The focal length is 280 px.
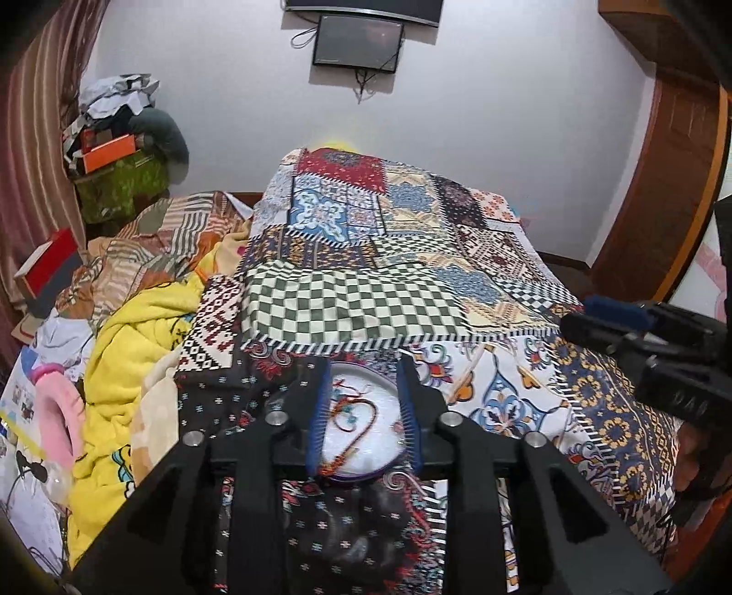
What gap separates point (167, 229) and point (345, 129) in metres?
0.984

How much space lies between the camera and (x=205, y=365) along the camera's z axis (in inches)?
9.24

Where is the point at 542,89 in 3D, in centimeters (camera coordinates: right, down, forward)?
(100.5, -117.3, 104.4)

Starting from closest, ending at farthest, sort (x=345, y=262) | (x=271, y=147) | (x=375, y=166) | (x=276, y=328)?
(x=276, y=328)
(x=345, y=262)
(x=375, y=166)
(x=271, y=147)

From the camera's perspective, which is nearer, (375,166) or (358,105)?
(375,166)

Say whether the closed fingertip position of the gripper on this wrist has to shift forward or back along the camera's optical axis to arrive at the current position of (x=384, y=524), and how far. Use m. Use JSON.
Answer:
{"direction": "forward", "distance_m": 0.027}

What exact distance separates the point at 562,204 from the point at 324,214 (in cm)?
182.4

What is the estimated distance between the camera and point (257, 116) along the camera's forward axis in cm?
115.5

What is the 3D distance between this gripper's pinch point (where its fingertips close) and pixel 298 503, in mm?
130

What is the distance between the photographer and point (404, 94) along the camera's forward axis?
1137 millimetres

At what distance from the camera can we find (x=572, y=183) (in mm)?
1437

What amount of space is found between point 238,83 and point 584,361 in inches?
65.28

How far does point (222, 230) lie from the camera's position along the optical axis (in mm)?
794

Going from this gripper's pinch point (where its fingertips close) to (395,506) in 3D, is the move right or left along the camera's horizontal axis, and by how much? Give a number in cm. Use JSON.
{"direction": "right", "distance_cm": 2.2}

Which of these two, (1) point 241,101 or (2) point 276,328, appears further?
(1) point 241,101

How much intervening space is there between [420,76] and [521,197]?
97.2 centimetres

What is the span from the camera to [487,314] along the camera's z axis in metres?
0.333

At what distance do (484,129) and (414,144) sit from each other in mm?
418

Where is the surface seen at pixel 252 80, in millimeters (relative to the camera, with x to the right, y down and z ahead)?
(-576, -1073, 1017)

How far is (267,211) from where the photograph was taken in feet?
1.856

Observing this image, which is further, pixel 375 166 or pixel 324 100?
pixel 324 100

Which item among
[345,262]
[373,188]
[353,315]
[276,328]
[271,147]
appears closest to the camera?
[276,328]

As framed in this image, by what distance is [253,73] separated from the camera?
3.249ft

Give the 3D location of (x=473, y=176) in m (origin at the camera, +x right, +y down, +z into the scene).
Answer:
(0.619, -0.686, 1.453)

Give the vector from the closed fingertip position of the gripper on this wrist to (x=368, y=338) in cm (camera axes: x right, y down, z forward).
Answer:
(0.1, 1.0, 15.7)

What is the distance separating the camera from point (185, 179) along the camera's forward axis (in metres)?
1.313

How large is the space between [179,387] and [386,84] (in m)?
1.458
